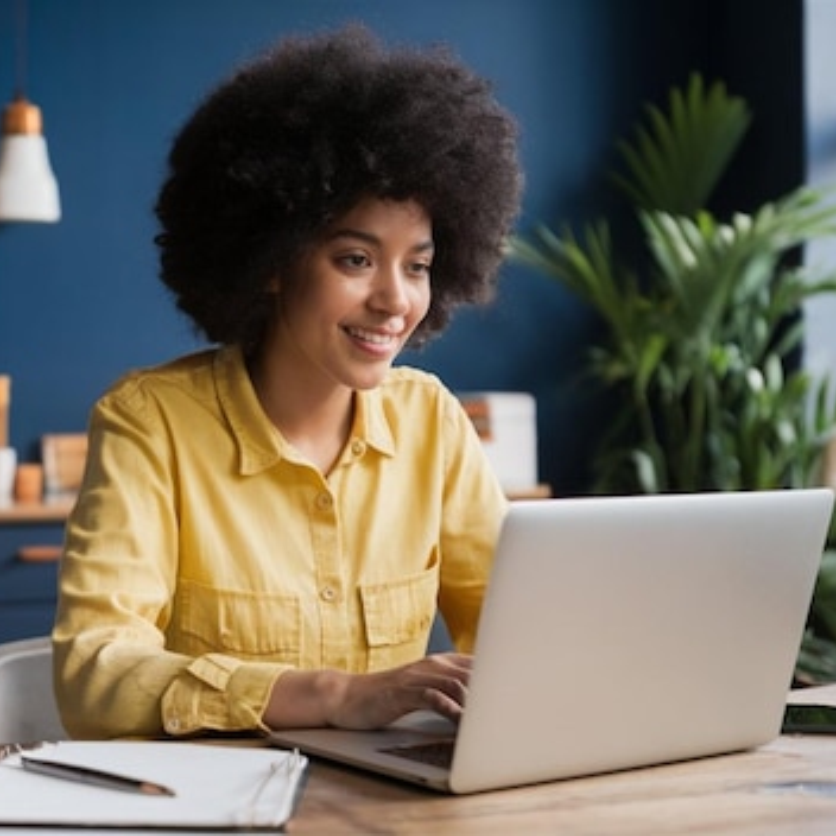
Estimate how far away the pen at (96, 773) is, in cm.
141.9
